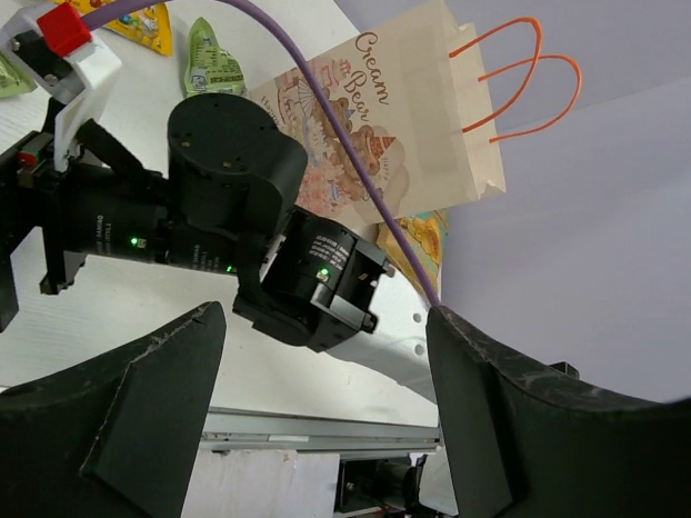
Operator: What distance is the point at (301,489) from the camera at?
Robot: Roughly 55.9 centimeters.
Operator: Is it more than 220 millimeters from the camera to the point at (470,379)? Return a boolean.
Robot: false
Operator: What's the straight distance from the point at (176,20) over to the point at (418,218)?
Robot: I'd say 47.7 centimeters.
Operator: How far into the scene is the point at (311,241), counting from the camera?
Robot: The point at (311,241) sits about 28.5 centimeters away.
